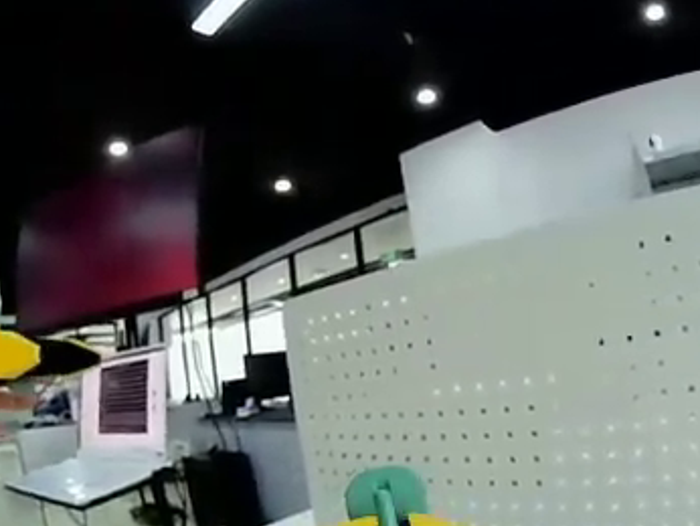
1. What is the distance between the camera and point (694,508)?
0.233 m.
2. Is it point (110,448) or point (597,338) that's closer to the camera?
Point (597,338).
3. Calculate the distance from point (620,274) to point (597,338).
0.061 m.
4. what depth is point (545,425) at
0.347 m.
